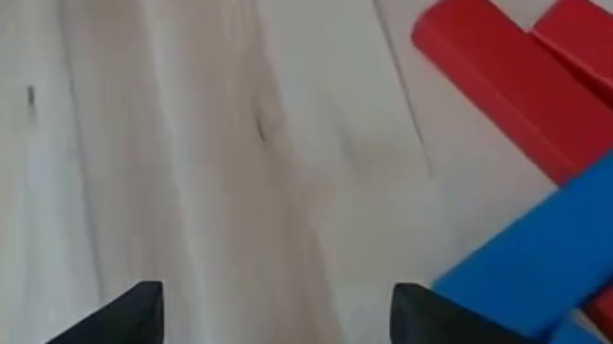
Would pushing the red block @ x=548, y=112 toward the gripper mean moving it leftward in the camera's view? yes
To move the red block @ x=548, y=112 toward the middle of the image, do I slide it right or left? left
